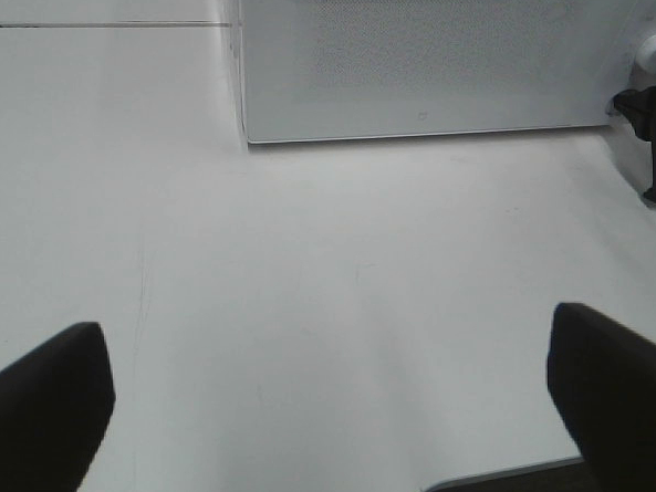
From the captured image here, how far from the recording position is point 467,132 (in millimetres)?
558

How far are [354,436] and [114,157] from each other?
13.42 inches

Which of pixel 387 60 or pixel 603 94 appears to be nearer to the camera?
pixel 387 60

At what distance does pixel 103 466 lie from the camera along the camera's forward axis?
0.350 meters

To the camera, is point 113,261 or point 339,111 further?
point 339,111

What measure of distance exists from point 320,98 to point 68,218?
0.242 meters

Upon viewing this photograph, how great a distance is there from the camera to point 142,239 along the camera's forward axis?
463 mm

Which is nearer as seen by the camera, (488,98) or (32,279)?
(32,279)

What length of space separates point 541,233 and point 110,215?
38.4 cm

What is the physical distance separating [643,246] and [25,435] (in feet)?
1.720

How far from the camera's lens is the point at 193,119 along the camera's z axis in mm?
565

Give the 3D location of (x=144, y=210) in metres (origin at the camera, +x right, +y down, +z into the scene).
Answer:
(-0.162, -0.031, 0.483)

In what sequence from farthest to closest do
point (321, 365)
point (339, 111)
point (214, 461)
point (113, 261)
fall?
point (339, 111) > point (113, 261) > point (321, 365) > point (214, 461)

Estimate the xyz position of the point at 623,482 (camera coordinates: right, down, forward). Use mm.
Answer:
(52, 42, 99)

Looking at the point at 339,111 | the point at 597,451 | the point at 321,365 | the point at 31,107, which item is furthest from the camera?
the point at 31,107

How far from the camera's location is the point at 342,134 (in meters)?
0.531

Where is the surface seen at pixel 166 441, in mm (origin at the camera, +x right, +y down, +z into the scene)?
(-104, 125, 361)

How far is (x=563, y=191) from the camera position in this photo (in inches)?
20.98

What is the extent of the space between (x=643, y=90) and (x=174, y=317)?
474 mm

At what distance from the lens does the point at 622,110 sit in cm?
53.5

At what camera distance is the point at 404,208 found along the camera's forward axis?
1.656ft

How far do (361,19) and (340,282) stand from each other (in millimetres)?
214

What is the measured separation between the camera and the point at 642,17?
480 millimetres
